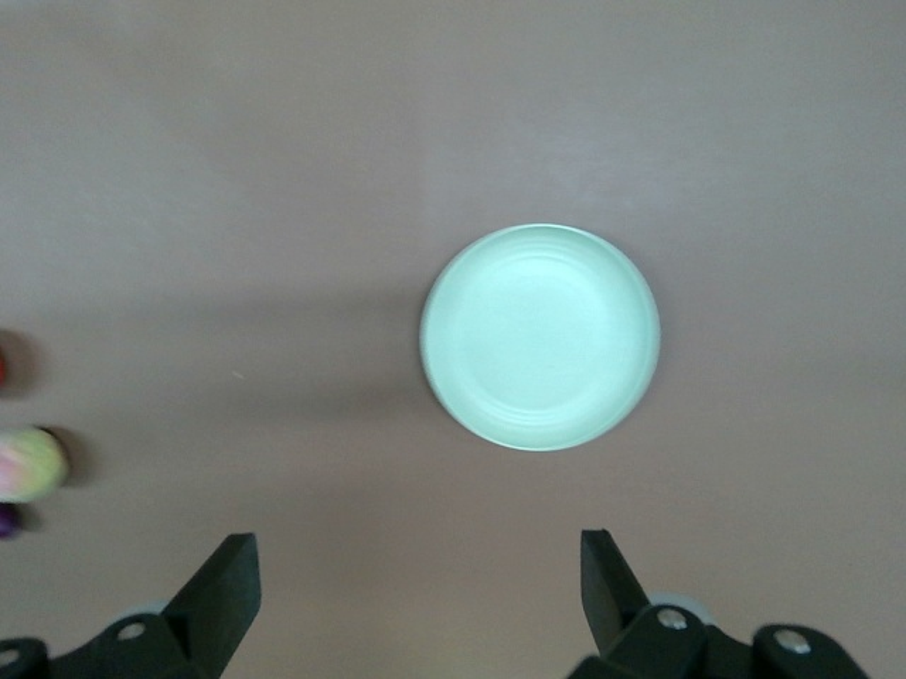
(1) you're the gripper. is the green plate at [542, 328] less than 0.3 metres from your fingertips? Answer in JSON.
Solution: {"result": false}
